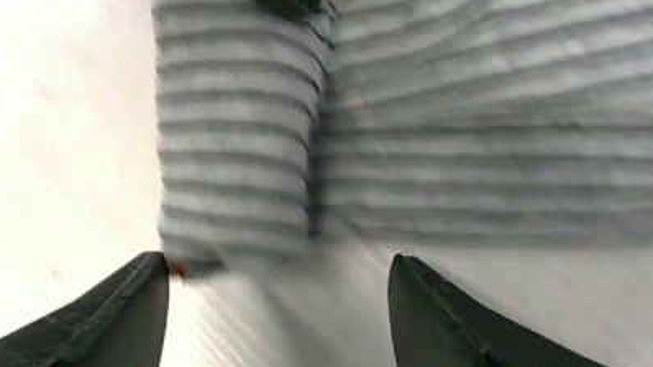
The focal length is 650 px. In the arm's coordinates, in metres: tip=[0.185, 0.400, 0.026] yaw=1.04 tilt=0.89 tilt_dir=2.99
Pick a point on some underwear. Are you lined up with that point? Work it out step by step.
Underwear: pixel (545, 64)
Going straight down, the gripper lands at: (266, 257)
Gap right in the picture ≈ 0.058 m
Gap up in the picture ≈ 0.043 m
Picture right, in the arm's axes = (cos(yaw), sin(yaw)) = (cos(1.04), sin(1.04)) = (0.506, 0.862)
Picture up, in the arm's axes = (-sin(yaw), cos(yaw)) = (-0.862, 0.506)
Move = gap right * picture right + gap up * picture up = 0.058 * (0.506, 0.862) + 0.043 * (-0.862, 0.506) = (-0.008, 0.072) m
New position = tip + move = (0.185, 0.400) + (-0.008, 0.072) = (0.177, 0.472) m
Distance to move = sqrt((-0.008)^2 + 0.072^2) = 0.072 m
Lined up (within 0.02 m)? 0.072 >= 0.02, so no
